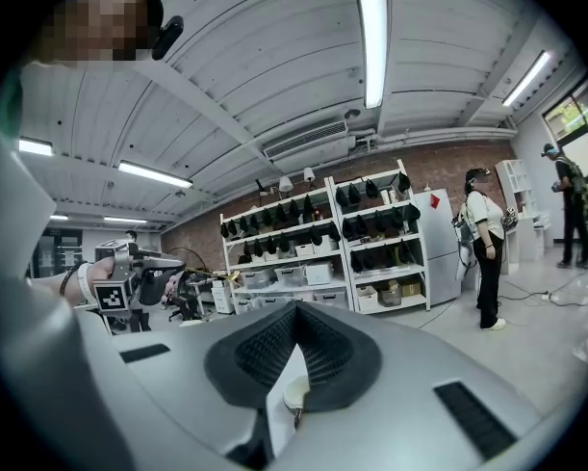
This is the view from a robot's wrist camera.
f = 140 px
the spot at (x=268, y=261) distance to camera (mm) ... 2458
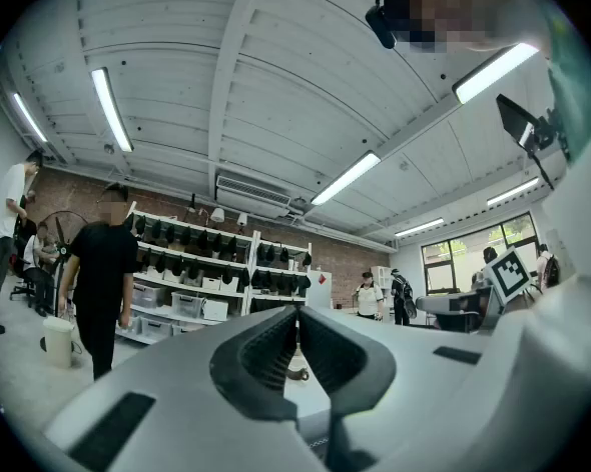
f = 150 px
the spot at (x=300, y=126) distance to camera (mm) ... 1702
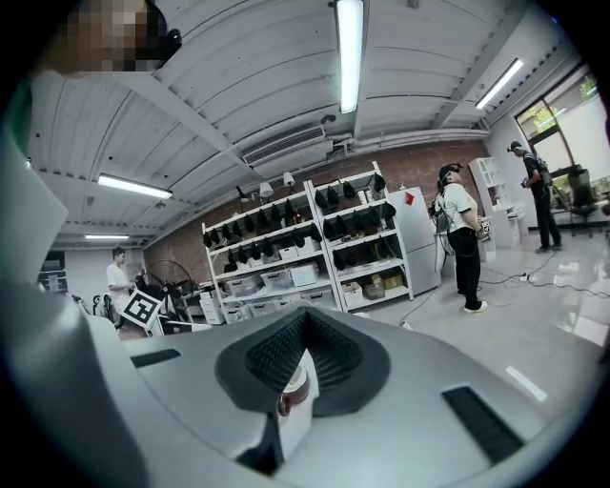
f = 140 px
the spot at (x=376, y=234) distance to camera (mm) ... 1937
